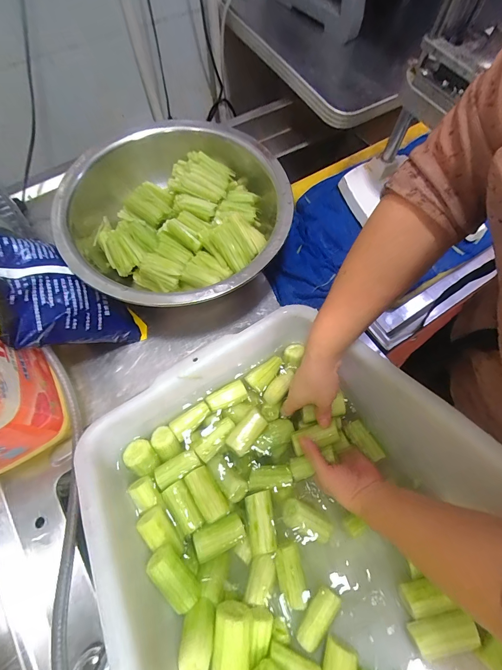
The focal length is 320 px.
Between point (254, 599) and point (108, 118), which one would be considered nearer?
point (254, 599)

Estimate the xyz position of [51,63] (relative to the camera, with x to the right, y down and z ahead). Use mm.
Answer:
(-369, -502, 590)

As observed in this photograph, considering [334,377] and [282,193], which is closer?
[334,377]

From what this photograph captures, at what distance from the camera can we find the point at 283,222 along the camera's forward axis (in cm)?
45.8

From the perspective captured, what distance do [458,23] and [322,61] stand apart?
29.9 centimetres

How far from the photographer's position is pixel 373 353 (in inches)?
15.39

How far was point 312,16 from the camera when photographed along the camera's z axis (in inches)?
25.48

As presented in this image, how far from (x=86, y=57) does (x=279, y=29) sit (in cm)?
39.4

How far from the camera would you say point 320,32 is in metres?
0.648

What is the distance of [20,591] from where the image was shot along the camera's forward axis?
14.34 inches

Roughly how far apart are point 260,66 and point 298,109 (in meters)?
0.267

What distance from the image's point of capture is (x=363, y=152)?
644 mm

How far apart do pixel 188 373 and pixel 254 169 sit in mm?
401

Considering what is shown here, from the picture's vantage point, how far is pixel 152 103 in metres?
0.910

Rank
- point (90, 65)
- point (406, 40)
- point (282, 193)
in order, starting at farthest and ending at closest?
point (406, 40) > point (90, 65) > point (282, 193)

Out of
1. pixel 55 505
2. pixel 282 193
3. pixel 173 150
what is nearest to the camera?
pixel 55 505

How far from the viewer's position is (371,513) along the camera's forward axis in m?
0.372

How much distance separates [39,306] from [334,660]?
51.6cm

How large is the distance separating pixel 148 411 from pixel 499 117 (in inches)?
17.75

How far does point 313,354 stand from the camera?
1.235ft

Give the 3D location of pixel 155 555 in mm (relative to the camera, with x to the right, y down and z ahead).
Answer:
(-111, 257, 371)

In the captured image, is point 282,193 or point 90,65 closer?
point 282,193

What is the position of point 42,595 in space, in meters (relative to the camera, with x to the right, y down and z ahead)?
(-0.237, 0.297, 0.363)
